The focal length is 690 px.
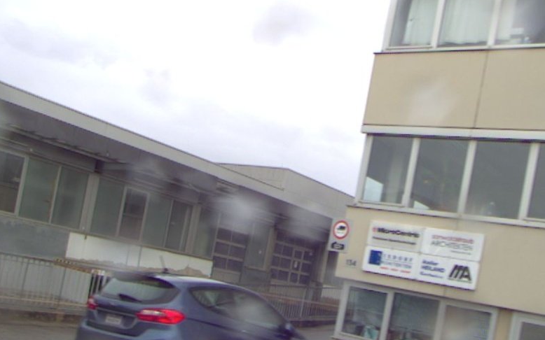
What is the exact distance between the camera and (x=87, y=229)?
24.4 m

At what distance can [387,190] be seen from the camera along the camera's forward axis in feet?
52.4

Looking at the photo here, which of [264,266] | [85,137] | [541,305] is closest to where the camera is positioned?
[541,305]

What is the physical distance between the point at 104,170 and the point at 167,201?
147 inches

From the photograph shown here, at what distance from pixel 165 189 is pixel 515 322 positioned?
17.2 metres

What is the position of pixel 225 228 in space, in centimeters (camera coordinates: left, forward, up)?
(205, 3045, -248)

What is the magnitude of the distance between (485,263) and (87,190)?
15.6 m

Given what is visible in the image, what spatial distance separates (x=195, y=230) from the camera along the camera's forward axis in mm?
28709

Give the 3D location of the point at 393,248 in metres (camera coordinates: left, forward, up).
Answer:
(-2.47, 14.07, -1.55)

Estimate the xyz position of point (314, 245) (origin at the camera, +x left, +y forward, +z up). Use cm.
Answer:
(-223, 3649, -388)

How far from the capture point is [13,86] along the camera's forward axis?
2169cm

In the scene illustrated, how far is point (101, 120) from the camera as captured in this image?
24586mm

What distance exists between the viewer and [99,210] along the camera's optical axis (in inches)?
979

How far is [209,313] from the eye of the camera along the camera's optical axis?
8.28 meters

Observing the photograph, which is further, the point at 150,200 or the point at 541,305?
the point at 150,200

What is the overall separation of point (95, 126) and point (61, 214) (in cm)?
315

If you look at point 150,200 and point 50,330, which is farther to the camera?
point 150,200

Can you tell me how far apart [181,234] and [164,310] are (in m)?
21.2

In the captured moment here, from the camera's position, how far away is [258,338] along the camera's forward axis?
8.81m

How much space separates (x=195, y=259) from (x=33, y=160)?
8.38 meters

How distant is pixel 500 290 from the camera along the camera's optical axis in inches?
496

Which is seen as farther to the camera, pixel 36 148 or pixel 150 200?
pixel 150 200

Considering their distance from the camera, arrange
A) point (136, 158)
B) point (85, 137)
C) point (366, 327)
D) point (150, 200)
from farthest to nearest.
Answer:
point (150, 200) → point (136, 158) → point (85, 137) → point (366, 327)
